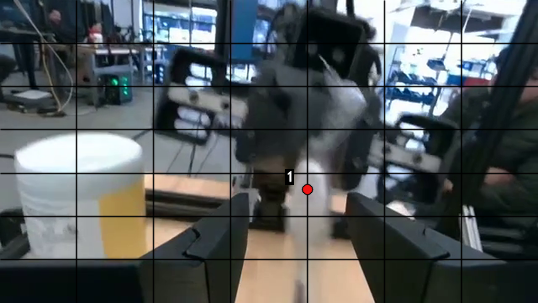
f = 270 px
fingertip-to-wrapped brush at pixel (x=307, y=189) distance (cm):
1.8
